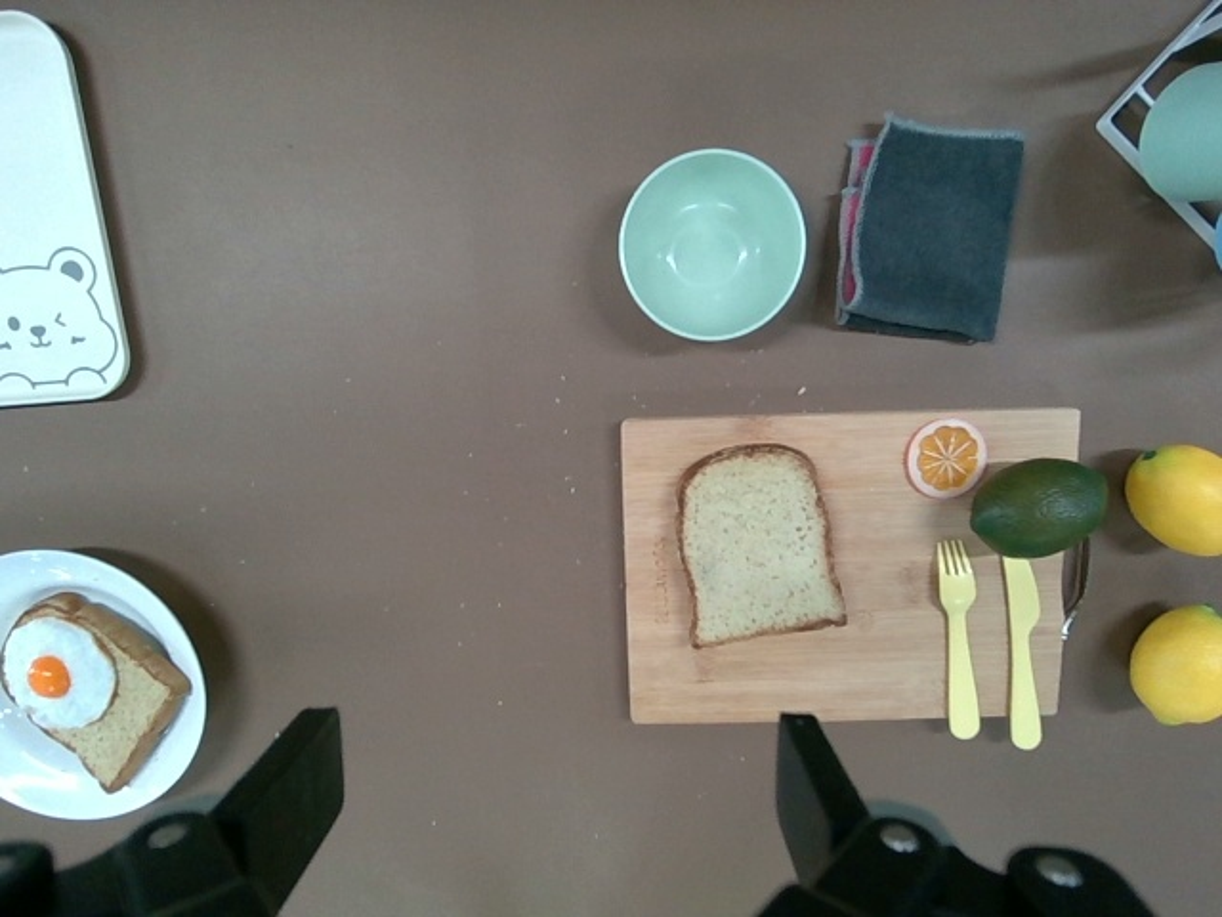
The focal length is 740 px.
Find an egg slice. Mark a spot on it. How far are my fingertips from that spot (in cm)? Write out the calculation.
Where the fingertips would meet: at (567, 730), depth: about 16.4 cm
Egg slice: at (62, 677), depth: about 56.0 cm
Forward = object depth - fingertip depth = 56.0 - 16.4 = 39.6 cm
Right of the fingertips: about -41.3 cm
Down from the fingertips: about 10.5 cm
Distance = sqrt(forward^2 + right^2 + down^2) = sqrt(39.6^2 + (-41.3)^2 + 10.5^2) = 58.2 cm
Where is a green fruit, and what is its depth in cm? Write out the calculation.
Position in the image: (1037, 507)
Opposite edges: (1038, 459), (1038, 556)
Size in the image = 556 - 459 = 97 px
Real size: about 6.5 cm
Distance = focal length * real size / size in the image = 740 * 6.5 / 97 = 49.6 cm
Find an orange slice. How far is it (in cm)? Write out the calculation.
Position in the image: (948, 457)
Opposite edges: (905, 458), (986, 458)
Size in the image = 986 - 905 = 81 px
Real size: about 5.7 cm
Distance = focal length * real size / size in the image = 740 * 5.7 / 81 = 52.1 cm
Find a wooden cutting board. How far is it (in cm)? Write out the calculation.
Position in the image: (875, 667)
Opposite edges: (850, 413), (857, 719)
Size in the image = sqrt((857 - 850)^2 + (719 - 413)^2) = 306 px
Real size: about 23.8 cm
Distance = focal length * real size / size in the image = 740 * 23.8 / 306 = 57.6 cm
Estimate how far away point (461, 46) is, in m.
0.510
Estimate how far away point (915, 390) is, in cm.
53.8
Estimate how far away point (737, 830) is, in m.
0.602
